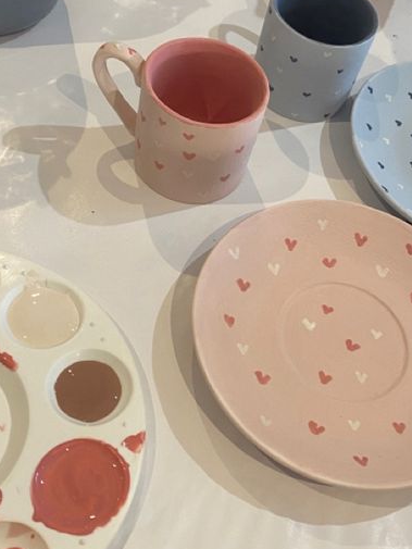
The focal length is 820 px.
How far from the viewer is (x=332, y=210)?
58 cm

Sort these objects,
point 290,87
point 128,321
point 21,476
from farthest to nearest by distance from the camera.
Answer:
1. point 290,87
2. point 128,321
3. point 21,476

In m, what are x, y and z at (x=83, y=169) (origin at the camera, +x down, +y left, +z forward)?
(-0.08, 0.09, 0.59)

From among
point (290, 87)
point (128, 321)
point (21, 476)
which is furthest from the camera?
point (290, 87)

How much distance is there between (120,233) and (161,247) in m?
0.03

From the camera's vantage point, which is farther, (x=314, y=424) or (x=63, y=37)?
(x=63, y=37)

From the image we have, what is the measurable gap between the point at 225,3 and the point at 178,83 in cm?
18

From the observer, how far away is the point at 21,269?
1.65 ft

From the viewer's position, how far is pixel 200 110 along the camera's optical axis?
594 millimetres

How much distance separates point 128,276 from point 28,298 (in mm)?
71

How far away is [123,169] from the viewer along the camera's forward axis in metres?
0.60

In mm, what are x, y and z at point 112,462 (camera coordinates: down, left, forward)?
(100, 49, 453)

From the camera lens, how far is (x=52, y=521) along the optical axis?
0.43 meters

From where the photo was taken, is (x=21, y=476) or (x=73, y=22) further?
(x=73, y=22)

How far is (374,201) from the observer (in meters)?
0.62

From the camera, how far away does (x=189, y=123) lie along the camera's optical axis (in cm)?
52

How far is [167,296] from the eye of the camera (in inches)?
21.3

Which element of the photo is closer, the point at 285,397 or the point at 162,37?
the point at 285,397

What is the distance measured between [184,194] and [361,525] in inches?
9.8

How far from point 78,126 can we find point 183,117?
12cm

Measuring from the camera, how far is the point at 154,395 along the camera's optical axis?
50 cm

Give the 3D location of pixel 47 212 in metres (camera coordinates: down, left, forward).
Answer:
(-0.04, 0.11, 0.56)

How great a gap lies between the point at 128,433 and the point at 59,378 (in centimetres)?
5
